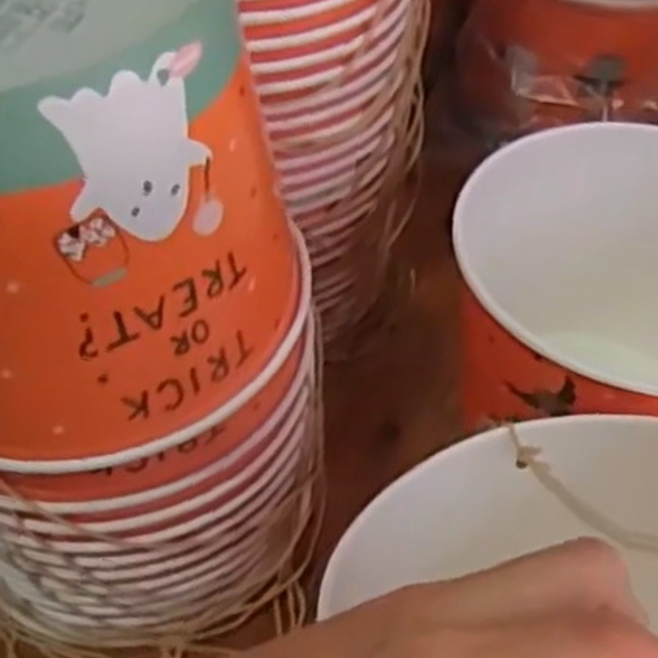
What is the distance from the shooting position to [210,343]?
32.4 cm

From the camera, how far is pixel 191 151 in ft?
0.924

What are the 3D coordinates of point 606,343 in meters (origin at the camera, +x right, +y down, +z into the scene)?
(0.148, 0.008, 0.510)

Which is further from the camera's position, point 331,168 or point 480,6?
point 480,6

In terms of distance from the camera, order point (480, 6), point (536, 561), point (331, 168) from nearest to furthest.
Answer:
point (536, 561)
point (331, 168)
point (480, 6)

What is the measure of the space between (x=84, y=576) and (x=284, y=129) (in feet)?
0.679

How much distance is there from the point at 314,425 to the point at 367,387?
11.6 cm

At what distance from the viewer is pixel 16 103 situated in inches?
9.65

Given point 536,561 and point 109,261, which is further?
point 109,261

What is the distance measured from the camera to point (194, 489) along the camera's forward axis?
0.370 metres

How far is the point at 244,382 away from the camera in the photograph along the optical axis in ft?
1.143

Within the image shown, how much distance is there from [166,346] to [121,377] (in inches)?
0.68

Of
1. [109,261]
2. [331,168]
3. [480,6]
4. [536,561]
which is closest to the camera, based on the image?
[536,561]

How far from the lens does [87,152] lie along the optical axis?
0.259 meters

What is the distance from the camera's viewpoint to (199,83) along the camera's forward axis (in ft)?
0.905

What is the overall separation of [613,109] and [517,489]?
0.296 meters

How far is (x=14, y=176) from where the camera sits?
0.847 ft

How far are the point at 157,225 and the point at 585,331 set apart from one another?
0.291 meters

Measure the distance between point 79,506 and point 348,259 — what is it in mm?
207

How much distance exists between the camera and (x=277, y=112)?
0.426 meters

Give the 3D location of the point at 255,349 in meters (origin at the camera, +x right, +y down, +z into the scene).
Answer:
(-0.026, 0.008, 0.346)

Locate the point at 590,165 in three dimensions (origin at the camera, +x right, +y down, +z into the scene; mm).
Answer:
(126, -79, 464)
